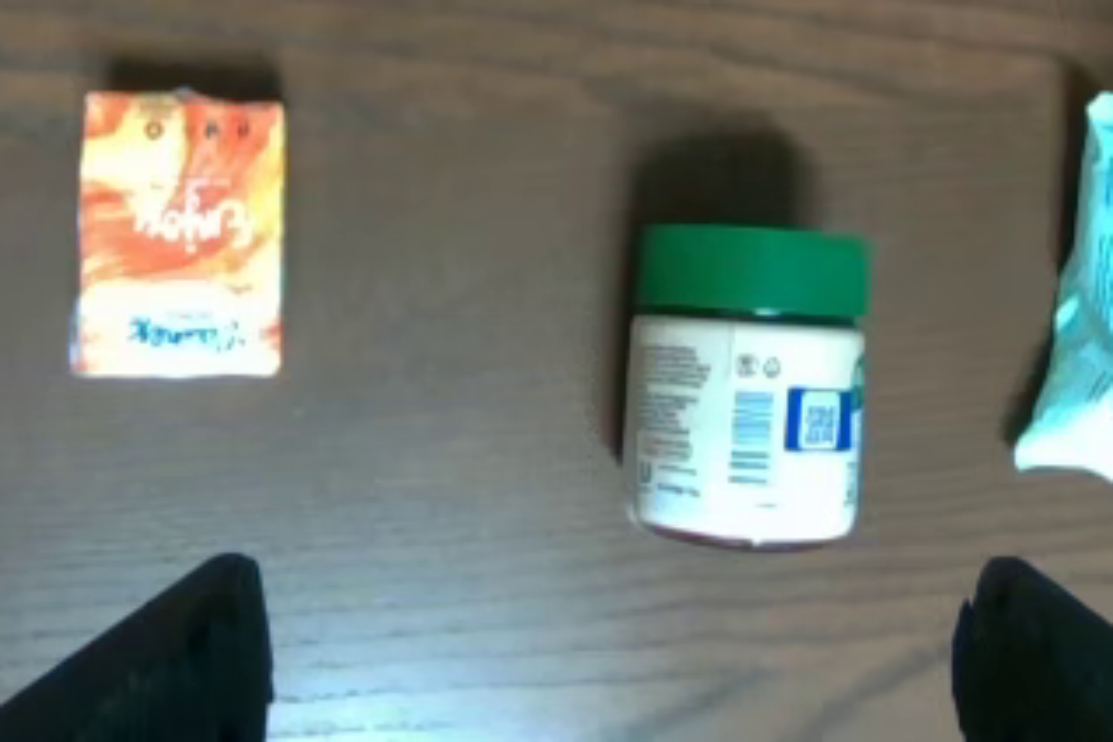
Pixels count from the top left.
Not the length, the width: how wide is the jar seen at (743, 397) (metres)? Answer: 0.062 m
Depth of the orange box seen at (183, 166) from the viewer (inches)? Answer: 11.8 in
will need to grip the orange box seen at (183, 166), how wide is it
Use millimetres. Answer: 50 mm
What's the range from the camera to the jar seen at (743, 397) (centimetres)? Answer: 29.7 cm
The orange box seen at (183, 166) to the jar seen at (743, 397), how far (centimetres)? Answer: 15.9 cm
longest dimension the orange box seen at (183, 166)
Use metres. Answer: 0.074 m
